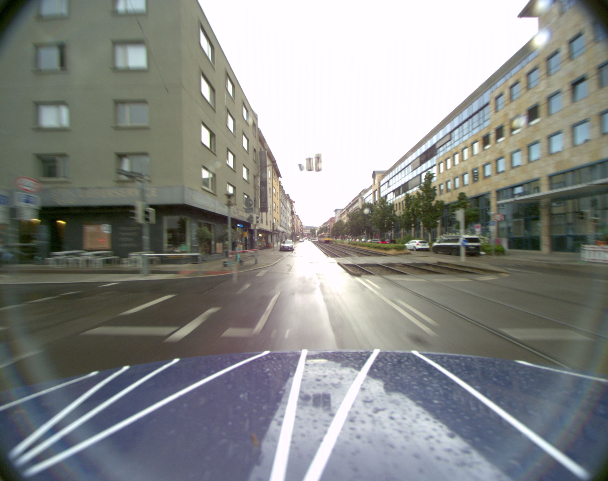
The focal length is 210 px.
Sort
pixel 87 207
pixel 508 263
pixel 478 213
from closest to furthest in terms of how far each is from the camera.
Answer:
pixel 87 207
pixel 508 263
pixel 478 213

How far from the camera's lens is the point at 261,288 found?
7565 mm

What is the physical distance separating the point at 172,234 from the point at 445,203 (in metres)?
34.9

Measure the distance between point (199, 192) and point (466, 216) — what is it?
25.3 meters

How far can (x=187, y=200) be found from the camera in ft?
39.1

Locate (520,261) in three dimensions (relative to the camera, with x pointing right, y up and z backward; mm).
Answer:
(15433, -1299, -15289)

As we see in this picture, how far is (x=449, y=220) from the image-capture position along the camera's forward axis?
3622 centimetres

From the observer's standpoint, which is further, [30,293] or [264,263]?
[264,263]

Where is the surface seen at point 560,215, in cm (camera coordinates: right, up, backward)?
(2085, 225, -1747)

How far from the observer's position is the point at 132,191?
11.7 m

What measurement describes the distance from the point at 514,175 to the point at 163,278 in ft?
99.5

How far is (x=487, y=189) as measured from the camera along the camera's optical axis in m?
24.2

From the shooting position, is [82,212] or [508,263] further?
[508,263]

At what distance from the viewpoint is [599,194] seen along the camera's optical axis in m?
15.1

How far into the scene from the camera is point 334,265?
12329 millimetres

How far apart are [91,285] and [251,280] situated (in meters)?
5.60

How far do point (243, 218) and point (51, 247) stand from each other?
12343 millimetres

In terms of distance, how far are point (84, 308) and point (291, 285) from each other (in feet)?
18.6

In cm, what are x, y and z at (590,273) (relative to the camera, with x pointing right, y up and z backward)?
(1237, -135, -926)

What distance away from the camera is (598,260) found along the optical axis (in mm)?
12318

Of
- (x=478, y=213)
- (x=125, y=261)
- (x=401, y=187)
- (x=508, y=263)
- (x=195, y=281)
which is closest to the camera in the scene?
(x=195, y=281)

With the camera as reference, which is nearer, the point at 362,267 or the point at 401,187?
the point at 362,267

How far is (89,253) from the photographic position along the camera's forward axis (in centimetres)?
1240
